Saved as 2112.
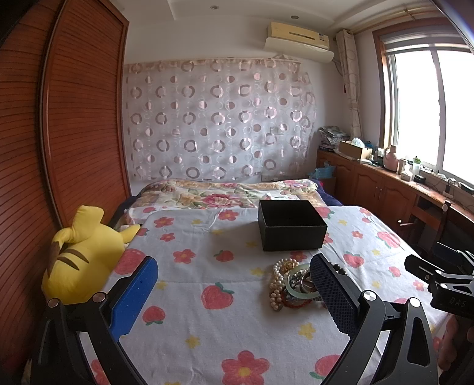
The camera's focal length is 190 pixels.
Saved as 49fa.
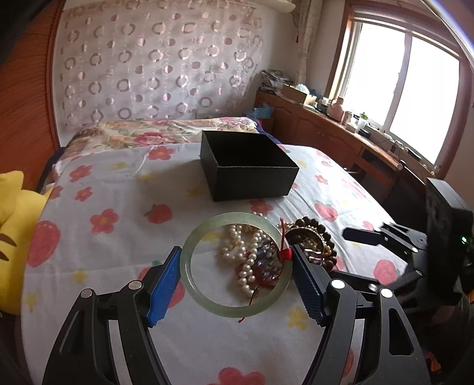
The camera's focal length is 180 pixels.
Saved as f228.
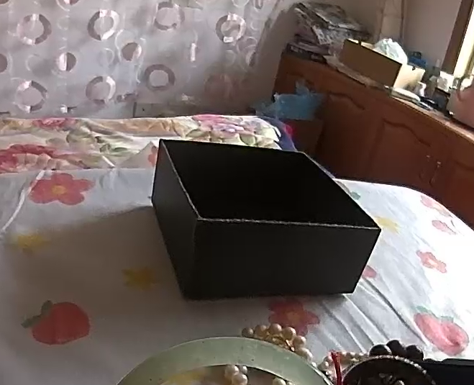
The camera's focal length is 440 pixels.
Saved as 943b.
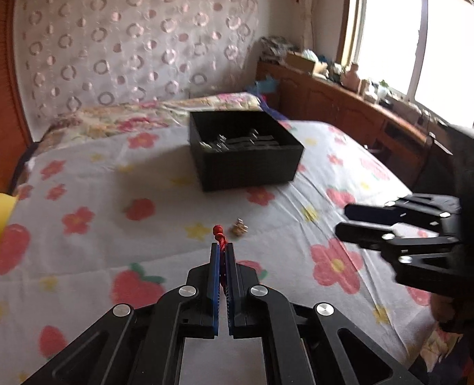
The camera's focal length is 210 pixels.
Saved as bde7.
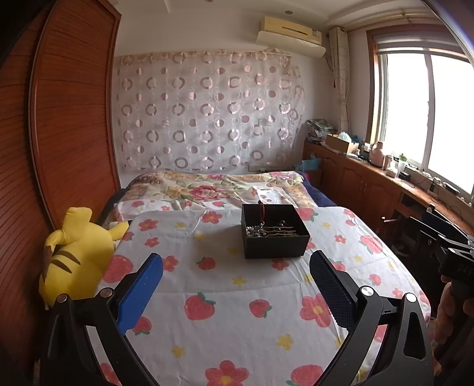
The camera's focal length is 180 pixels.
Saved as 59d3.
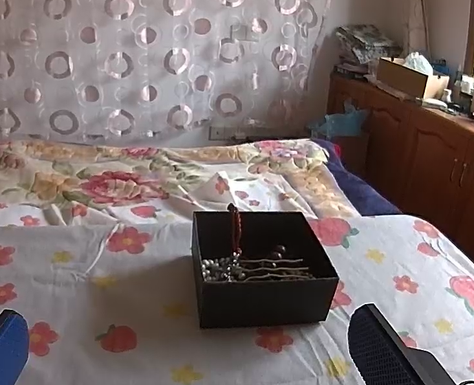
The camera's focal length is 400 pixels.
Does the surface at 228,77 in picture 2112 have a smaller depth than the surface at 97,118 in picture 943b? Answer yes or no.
No
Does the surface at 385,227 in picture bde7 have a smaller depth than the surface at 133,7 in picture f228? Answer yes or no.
Yes
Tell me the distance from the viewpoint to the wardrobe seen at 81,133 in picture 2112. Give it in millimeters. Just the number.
646
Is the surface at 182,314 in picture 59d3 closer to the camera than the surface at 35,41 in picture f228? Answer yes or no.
Yes
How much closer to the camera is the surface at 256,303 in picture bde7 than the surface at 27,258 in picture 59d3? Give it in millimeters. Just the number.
154
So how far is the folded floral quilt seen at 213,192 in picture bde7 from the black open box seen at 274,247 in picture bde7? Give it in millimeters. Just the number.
943
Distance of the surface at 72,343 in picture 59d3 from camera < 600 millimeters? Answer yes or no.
Yes
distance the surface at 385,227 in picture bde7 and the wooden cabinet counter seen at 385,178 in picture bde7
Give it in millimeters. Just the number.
473
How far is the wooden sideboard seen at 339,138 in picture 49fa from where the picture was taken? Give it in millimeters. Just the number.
1246
